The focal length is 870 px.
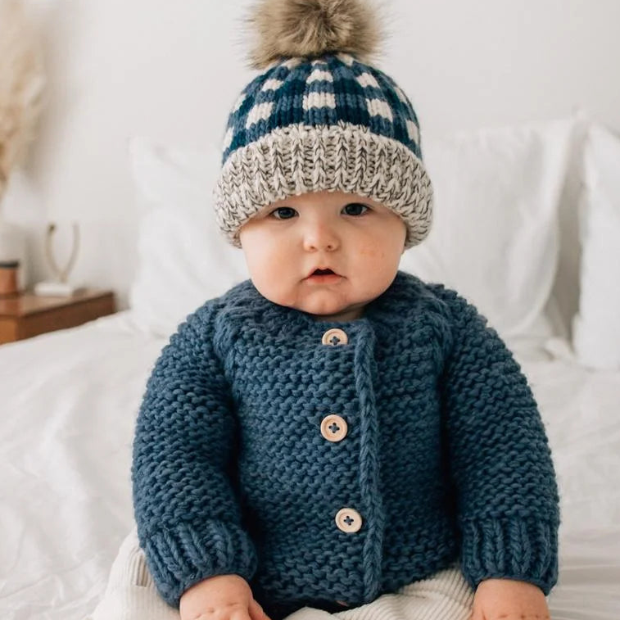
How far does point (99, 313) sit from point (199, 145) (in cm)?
61

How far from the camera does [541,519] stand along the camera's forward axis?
0.82 metres

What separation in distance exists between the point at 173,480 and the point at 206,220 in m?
1.31

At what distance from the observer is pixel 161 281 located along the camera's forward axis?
2.08m

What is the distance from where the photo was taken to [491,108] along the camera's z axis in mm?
2162

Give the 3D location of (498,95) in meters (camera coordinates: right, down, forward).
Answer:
(0.46, -0.52, 2.15)

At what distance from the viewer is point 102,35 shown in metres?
2.54

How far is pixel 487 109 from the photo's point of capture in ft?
7.10

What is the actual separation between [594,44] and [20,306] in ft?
5.29

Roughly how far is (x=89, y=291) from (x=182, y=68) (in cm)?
73

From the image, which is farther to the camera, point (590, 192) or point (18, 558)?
point (590, 192)

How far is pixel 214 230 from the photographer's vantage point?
2.05m

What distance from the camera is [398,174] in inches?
34.7

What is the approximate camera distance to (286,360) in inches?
33.8

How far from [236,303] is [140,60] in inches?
69.4

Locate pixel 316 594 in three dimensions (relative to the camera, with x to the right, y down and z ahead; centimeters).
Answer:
(1, 27, 82)

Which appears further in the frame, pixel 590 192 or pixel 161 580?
pixel 590 192

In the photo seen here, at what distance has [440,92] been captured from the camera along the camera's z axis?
218 centimetres

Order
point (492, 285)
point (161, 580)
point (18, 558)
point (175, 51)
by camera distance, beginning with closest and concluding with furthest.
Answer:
point (161, 580), point (18, 558), point (492, 285), point (175, 51)

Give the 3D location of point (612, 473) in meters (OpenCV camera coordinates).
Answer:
(0.44, 0.24, 1.27)

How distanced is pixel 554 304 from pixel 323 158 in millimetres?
1329

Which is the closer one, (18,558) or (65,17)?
(18,558)

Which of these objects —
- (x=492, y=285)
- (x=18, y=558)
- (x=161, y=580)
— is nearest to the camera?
(x=161, y=580)
